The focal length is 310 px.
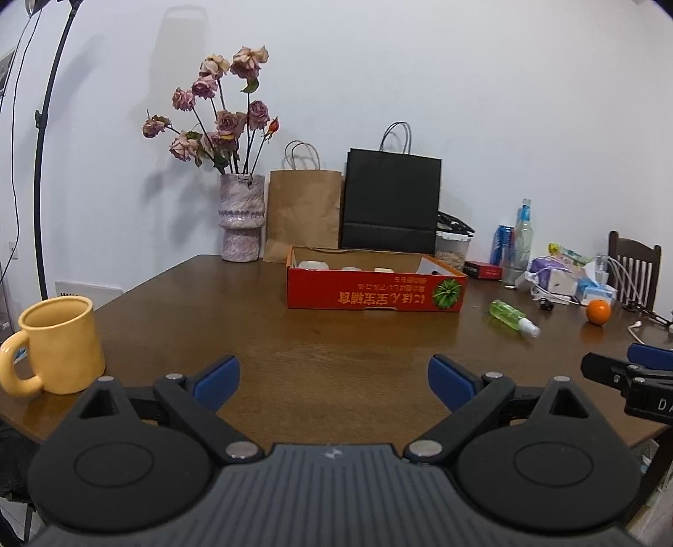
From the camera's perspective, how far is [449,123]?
0.827 meters

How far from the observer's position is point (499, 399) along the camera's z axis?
0.079 meters

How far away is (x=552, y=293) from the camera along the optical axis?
665 millimetres

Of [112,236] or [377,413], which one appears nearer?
[377,413]

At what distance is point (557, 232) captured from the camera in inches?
35.73

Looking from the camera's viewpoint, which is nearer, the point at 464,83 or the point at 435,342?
the point at 435,342

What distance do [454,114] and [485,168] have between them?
19.2 cm

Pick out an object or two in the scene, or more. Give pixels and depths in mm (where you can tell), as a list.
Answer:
- wooden table (261, 337): 410 mm
- yellow mug (59, 343)
- red cardboard box (374, 286): 524 mm

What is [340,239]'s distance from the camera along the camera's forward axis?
819mm

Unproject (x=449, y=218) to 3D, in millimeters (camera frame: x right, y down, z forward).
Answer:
(326, -180, 850)

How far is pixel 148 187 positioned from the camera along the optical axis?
2.860ft

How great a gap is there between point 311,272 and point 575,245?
1029mm

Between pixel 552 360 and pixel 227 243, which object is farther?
pixel 227 243

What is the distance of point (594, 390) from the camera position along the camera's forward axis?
0.939 feet

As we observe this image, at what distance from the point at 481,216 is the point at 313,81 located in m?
0.663

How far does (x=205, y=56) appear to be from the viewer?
759mm

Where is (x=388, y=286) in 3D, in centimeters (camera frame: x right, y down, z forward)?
(8.9, 1.0, 52.6)

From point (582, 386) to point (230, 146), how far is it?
84.2 cm
